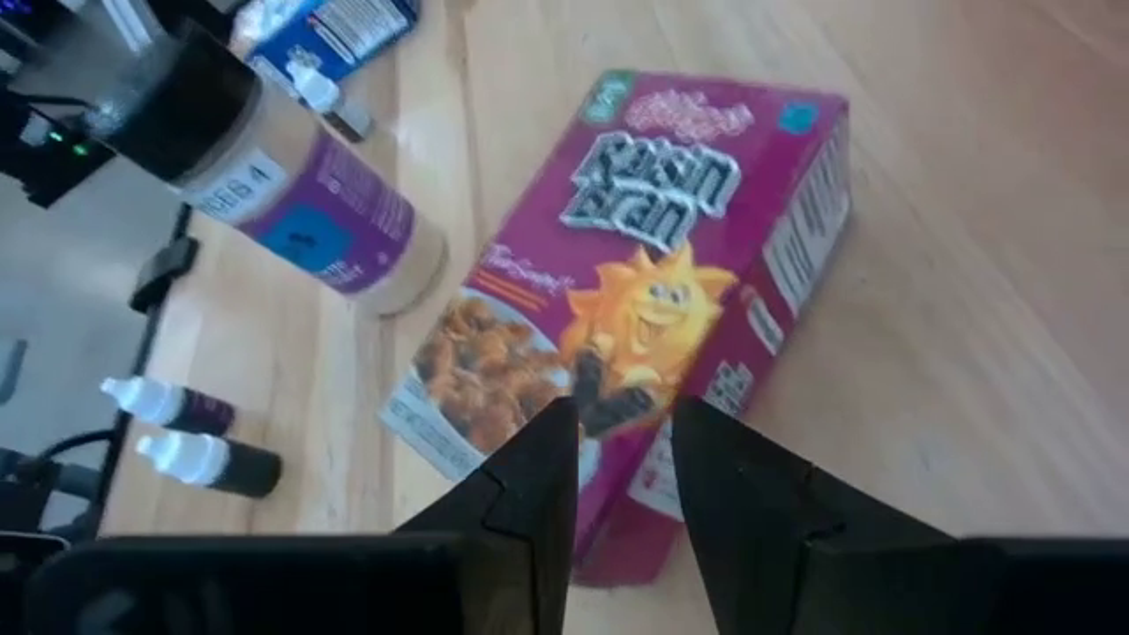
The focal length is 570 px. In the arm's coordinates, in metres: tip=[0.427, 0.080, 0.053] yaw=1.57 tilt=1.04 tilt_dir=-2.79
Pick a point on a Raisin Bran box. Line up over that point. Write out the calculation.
Raisin Bran box: at (625, 306)
Where the gripper would land: (636, 428)
Offset right in the image ≈ 0.000 m
Offset up in the image ≈ 0.028 m
Image right, in the arm's axes = (cos(yaw), sin(yaw)) = (cos(1.57), sin(1.57)) = (0.001, 1.000)
Image up, in the arm's axes = (-sin(yaw), cos(yaw)) = (-1.000, 0.001)
Move = offset right * image right + offset up * image up = 0.000 * (0.001, 1.000) + 0.028 * (-1.000, 0.001) = (-0.028, 0.000) m
New position = tip + move = (0.427, 0.080) + (-0.028, 0.000) = (0.399, 0.080) m
Distance to move = sqrt((-0.028)^2 + 0.000^2) = 0.028 m
Lined up before moving (within 0.02 m)? 0.028 >= 0.02, so no
